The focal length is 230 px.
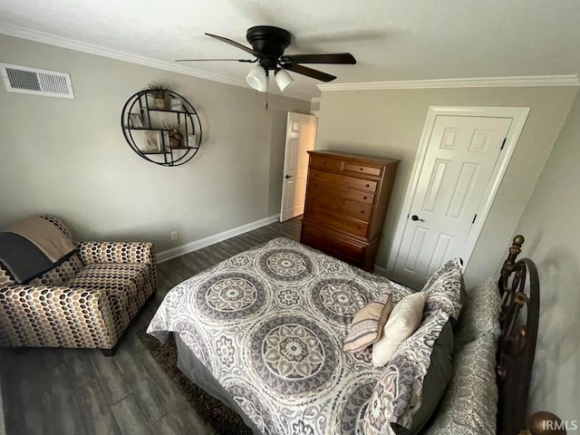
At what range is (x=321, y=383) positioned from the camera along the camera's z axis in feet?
3.83

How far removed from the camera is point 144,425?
1432 millimetres

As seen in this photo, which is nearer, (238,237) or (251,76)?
(251,76)

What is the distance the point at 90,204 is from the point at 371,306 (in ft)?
9.30

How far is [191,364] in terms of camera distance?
5.43ft

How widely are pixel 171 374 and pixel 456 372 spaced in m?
1.85

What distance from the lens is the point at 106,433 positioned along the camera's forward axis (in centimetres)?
138

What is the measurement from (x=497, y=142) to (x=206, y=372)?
3.13 meters

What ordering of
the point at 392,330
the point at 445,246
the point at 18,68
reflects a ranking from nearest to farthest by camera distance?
the point at 392,330, the point at 18,68, the point at 445,246

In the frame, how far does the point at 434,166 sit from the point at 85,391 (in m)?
3.57

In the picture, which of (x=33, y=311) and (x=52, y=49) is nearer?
(x=33, y=311)

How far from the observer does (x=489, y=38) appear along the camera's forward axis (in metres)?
1.29

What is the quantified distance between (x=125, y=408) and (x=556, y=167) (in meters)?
3.47

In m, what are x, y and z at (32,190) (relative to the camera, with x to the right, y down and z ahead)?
(-2.30, -0.24, 2.04)

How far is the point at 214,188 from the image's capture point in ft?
11.3

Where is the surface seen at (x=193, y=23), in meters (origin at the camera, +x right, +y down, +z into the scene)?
(-0.60, -1.22, 1.44)

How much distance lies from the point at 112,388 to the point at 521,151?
3.81m

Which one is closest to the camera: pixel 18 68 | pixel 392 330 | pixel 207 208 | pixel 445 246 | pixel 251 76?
pixel 392 330

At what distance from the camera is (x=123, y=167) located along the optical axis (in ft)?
8.21

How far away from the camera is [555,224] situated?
1.36 metres

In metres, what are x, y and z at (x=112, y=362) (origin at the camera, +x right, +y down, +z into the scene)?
(-1.37, 1.12, 1.77)

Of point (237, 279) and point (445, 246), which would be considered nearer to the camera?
point (237, 279)

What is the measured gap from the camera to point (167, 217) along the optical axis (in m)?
3.04
